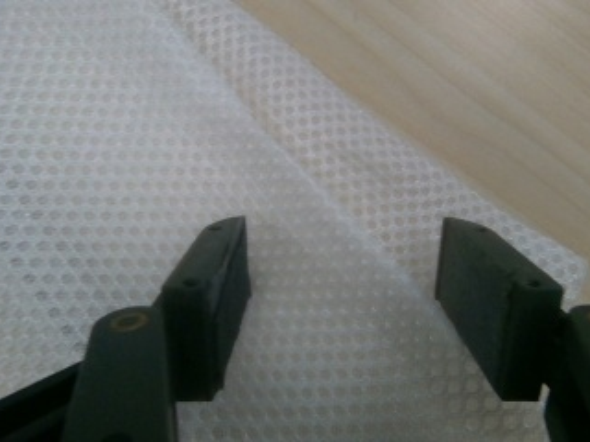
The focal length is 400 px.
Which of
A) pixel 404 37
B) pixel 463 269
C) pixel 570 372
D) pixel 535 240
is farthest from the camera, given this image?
pixel 404 37

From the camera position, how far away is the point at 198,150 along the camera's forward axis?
0.365 feet

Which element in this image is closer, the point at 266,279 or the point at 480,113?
the point at 266,279

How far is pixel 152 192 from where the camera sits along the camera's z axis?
0.110 meters

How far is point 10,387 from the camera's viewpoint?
9.8cm

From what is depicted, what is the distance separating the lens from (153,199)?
0.358 ft

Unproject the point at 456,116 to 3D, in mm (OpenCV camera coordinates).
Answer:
(53, -34, 130)

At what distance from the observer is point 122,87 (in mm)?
117

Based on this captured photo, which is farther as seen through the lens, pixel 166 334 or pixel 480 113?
pixel 480 113

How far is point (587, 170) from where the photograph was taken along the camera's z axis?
0.423 feet

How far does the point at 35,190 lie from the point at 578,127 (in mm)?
167

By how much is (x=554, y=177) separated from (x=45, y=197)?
0.496 ft

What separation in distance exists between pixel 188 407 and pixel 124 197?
0.183 ft

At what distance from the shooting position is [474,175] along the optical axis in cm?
12.6

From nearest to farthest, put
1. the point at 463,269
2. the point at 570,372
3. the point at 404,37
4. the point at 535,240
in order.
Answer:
the point at 570,372, the point at 463,269, the point at 535,240, the point at 404,37

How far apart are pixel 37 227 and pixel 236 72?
6.9cm

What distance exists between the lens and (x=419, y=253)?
9.9 centimetres

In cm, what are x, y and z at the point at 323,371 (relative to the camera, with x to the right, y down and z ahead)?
(0.7, 3.5, 9.4)

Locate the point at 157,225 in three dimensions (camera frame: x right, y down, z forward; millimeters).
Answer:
(-36, 1, 107)

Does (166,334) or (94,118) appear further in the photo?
(94,118)

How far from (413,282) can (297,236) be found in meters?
0.031

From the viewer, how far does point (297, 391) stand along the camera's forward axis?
3.65 inches

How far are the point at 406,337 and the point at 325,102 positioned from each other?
2.95 inches
